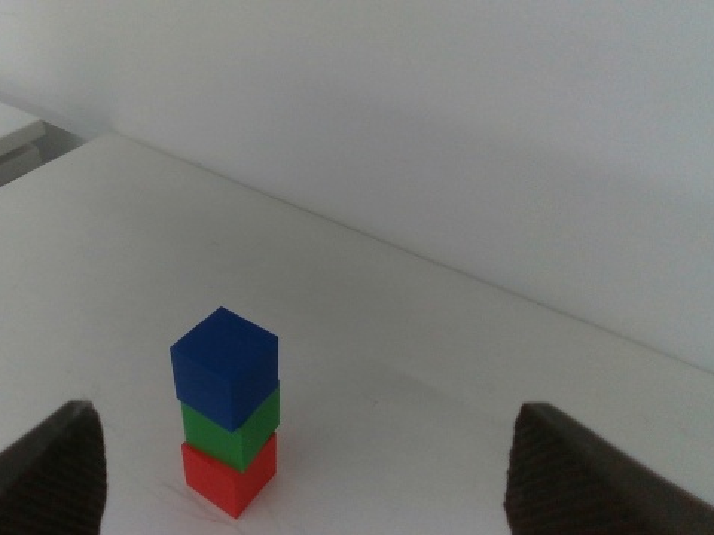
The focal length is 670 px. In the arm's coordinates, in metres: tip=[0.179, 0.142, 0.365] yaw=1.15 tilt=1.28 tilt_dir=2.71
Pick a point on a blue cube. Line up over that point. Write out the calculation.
Blue cube: at (223, 355)
Spot straight below the gripper: below the picture
Offset right in the picture: about -0.035 m
Offset up in the picture: about 0.225 m
Picture right, in the arm's axes = (cos(yaw), sin(yaw)) = (cos(1.15), sin(1.15)) = (0.408, 0.913)
Picture up, in the arm's axes = (-sin(yaw), cos(yaw)) = (-0.913, 0.408)
Move = offset right * picture right + offset up * picture up = -0.035 * (0.408, 0.913) + 0.225 * (-0.913, 0.408) = (-0.220, 0.060) m
New position = tip + move = (0.179, 0.142) + (-0.220, 0.060) = (-0.041, 0.202) m
Distance to move = sqrt((-0.220)^2 + 0.060^2) = 0.228 m
Lined up before the move (within 0.02 m)? 0.228 >= 0.02, so no
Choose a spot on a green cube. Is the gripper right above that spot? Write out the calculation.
Green cube: at (234, 446)
Spot straight below the gripper: below the picture
Offset right in the picture: about -0.028 m
Offset up in the picture: about 0.212 m
Picture right, in the arm's axes = (cos(yaw), sin(yaw)) = (cos(1.15), sin(1.15)) = (0.408, 0.913)
Picture up, in the arm's axes = (-sin(yaw), cos(yaw)) = (-0.913, 0.408)
Move = offset right * picture right + offset up * picture up = -0.028 * (0.408, 0.913) + 0.212 * (-0.913, 0.408) = (-0.205, 0.061) m
New position = tip + move = (0.179, 0.142) + (-0.205, 0.061) = (-0.026, 0.203) m
Distance to move = sqrt((-0.205)^2 + 0.061^2) = 0.214 m
Lined up (within 0.02 m)? 0.214 >= 0.02, so no
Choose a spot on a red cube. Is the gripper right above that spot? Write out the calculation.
Red cube: at (231, 488)
Spot straight below the gripper: below the picture
Offset right in the picture: about -0.031 m
Offset up in the picture: about 0.212 m
Picture right, in the arm's axes = (cos(yaw), sin(yaw)) = (cos(1.15), sin(1.15)) = (0.408, 0.913)
Picture up, in the arm's axes = (-sin(yaw), cos(yaw)) = (-0.913, 0.408)
Move = offset right * picture right + offset up * picture up = -0.031 * (0.408, 0.913) + 0.212 * (-0.913, 0.408) = (-0.206, 0.058) m
New position = tip + move = (0.179, 0.142) + (-0.206, 0.058) = (-0.027, 0.200) m
Distance to move = sqrt((-0.206)^2 + 0.058^2) = 0.214 m
Lined up (within 0.02 m)? 0.214 >= 0.02, so no
